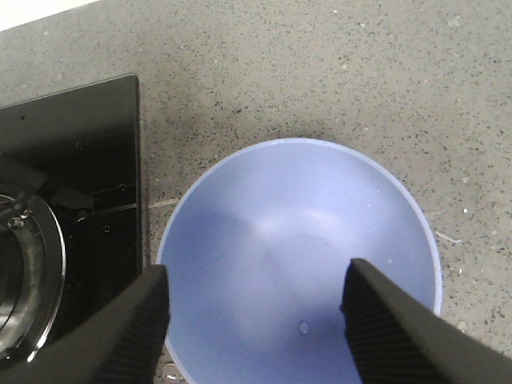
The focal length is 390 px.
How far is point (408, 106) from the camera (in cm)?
29.7
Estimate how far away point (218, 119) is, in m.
0.334
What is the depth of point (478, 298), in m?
0.245
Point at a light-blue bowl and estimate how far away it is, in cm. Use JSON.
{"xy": [264, 235], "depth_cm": 28.1}
